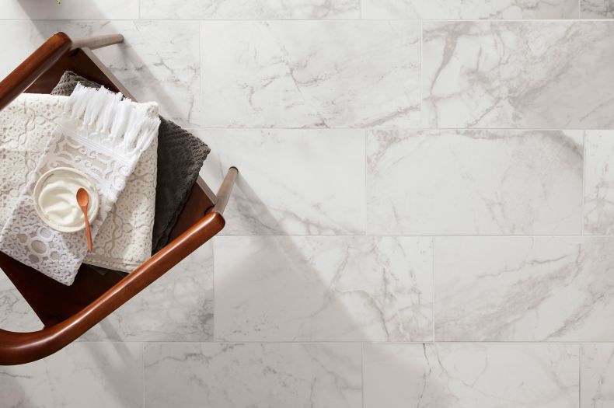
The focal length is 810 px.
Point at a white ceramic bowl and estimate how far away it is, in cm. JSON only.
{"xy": [85, 186], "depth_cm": 175.3}
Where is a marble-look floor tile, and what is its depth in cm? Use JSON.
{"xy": [323, 289], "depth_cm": 221.2}
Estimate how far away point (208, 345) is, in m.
2.212
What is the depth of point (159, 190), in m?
1.837
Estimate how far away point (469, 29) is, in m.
2.174
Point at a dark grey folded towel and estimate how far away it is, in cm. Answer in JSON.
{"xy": [169, 165], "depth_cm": 183.6}
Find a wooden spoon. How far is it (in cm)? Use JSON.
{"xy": [84, 208], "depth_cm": 174.1}
